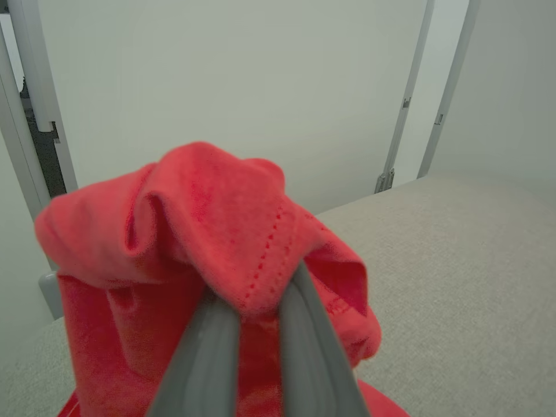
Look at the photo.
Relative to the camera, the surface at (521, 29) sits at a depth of 77.6 cm.
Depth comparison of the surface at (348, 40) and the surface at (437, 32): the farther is the surface at (437, 32).
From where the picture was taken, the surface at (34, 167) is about 38.7 cm away.
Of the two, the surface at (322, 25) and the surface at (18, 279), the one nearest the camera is the surface at (18, 279).
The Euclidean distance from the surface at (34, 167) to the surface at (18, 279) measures 19.2 cm.
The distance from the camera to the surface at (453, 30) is 93.7 cm.
